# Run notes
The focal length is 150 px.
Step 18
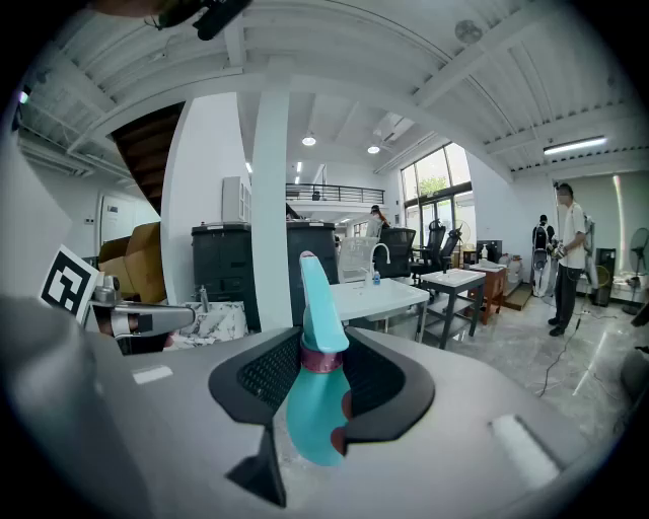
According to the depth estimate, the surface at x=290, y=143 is 5.4 metres from the camera.
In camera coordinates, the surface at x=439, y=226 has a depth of 1.9 metres.
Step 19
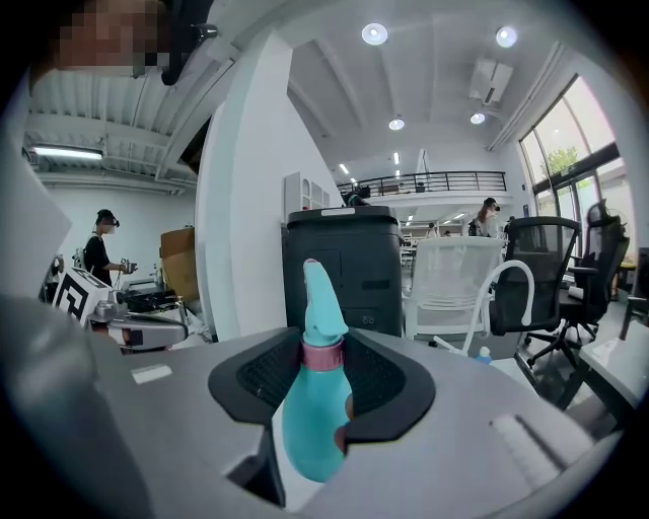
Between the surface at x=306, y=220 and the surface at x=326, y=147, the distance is 6.4 metres.
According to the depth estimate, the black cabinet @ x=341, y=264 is 0.6 metres from the camera.
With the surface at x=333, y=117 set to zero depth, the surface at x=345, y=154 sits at 1.4 metres.
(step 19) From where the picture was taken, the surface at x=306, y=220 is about 0.7 metres away.
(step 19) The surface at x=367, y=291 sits 0.6 metres from the camera.
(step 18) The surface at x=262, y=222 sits 0.9 metres from the camera.
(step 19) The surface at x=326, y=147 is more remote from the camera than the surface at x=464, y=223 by 1.3 metres.
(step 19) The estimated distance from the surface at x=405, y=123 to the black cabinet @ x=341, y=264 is 6.1 metres.
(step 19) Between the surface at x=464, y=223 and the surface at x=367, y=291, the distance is 6.0 metres.
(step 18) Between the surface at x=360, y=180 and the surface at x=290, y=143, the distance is 3.6 metres.
